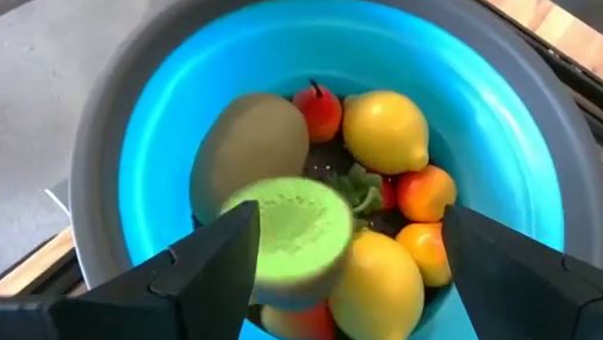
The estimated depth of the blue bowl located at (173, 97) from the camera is 16.8 cm.
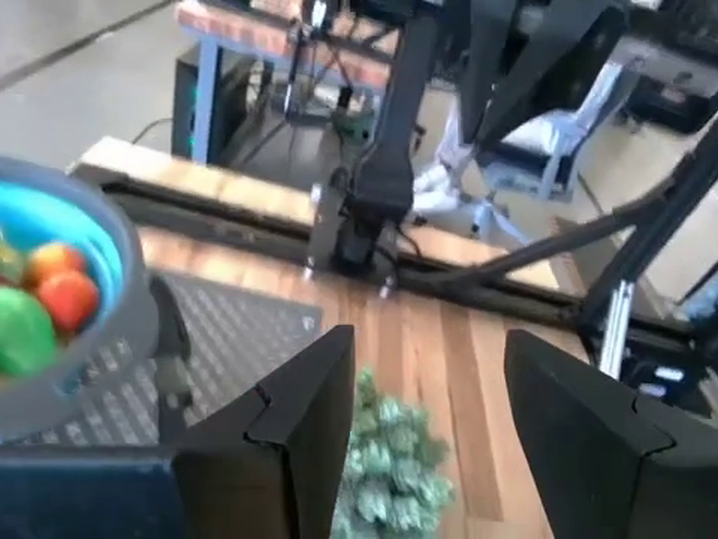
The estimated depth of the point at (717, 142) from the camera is 52.6 cm.
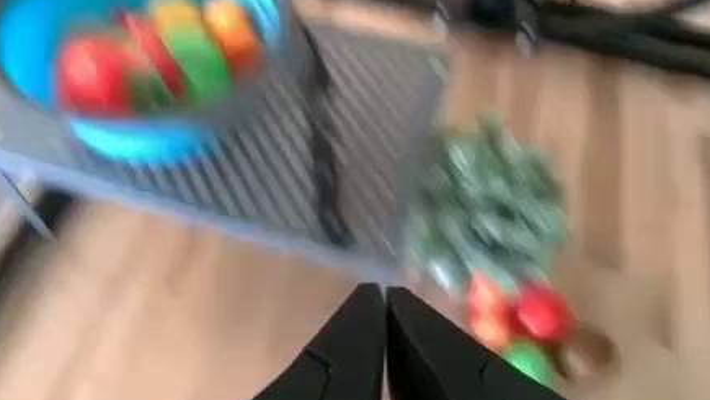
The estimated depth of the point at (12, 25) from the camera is 34.5 cm.
